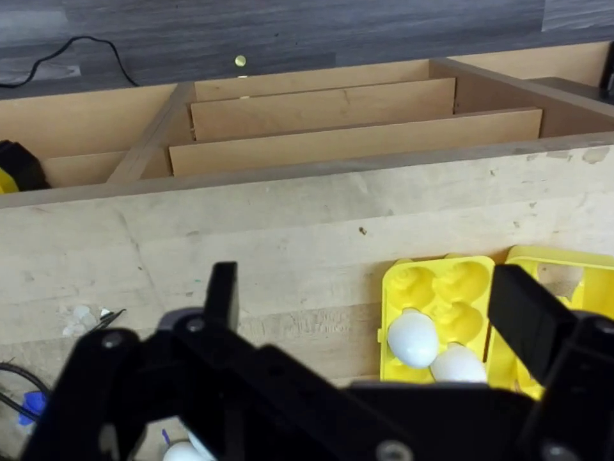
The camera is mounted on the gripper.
nearer item, pixel [317, 285] vs pixel [147, 31]:
pixel [317, 285]
pixel [317, 285] / pixel [428, 420] distance (centimetres):
35.9
farther item, pixel [173, 239] vs pixel [428, 420]:
pixel [173, 239]
pixel [206, 348] vs pixel [520, 291] farther:
pixel [520, 291]
range to pixel [391, 239] (centimetres):
43.5
